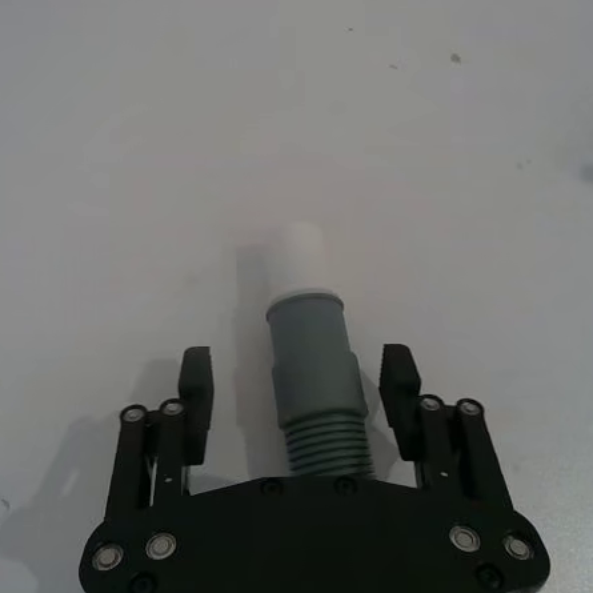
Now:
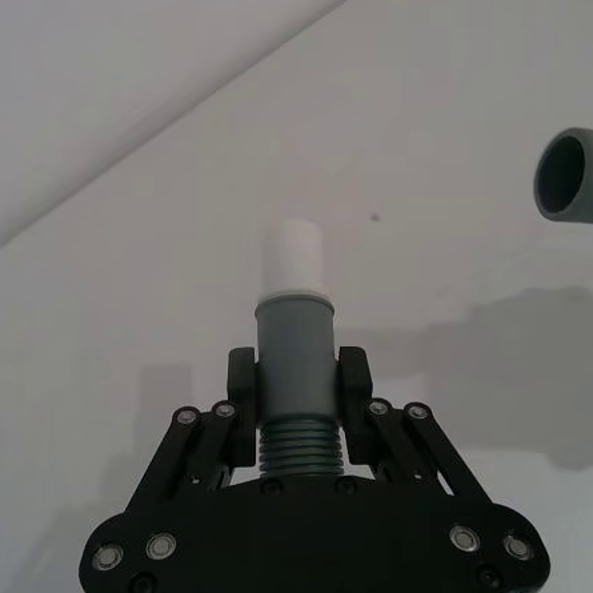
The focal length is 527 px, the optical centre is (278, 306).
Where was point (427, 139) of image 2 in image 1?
[488, 21]
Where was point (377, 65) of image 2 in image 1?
out of view
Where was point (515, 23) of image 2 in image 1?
out of view
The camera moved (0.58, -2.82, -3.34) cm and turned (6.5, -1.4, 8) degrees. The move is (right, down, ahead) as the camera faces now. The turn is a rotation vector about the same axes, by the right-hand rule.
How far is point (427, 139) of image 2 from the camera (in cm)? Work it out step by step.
In image 1: (488, 21)
Lens distortion: small
Corrected for the turn = (488, 21) rotated by (-6.5, 1.4, -8) degrees = (455, 66)
Shift in y = 66 - 139 = -73 px
Pixels from centre = 66 - 306 = -240 px
Depth = (focal length * move down - pixels from centre * move ahead) / shift = (527 * (-2.82) - (-240) * (-3.34)) / (-73) = (-1486.14 - 801.6) / (-73) = -2287.74 / (-73) = 31.3 cm
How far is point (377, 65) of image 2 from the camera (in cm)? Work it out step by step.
In image 1: out of view, so can't triangulate
Depth ≈ 34.2 cm
